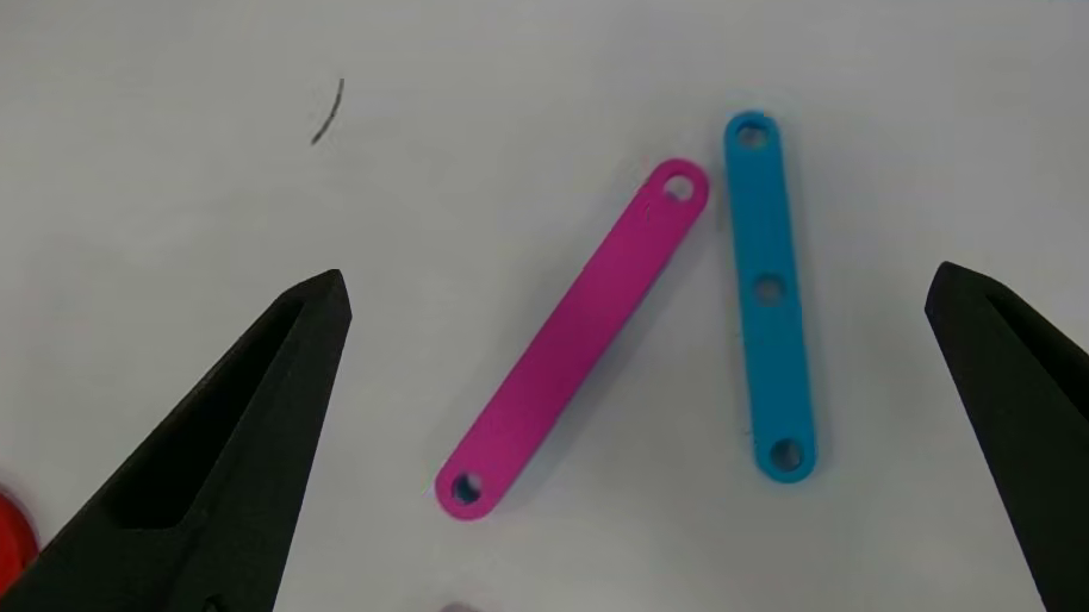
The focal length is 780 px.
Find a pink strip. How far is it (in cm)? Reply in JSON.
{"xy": [506, 433], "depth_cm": 23.1}
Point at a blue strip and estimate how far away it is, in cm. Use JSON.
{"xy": [755, 160], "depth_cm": 24.5}
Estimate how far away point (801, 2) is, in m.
0.266
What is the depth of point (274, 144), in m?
0.278
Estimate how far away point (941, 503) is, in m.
0.226
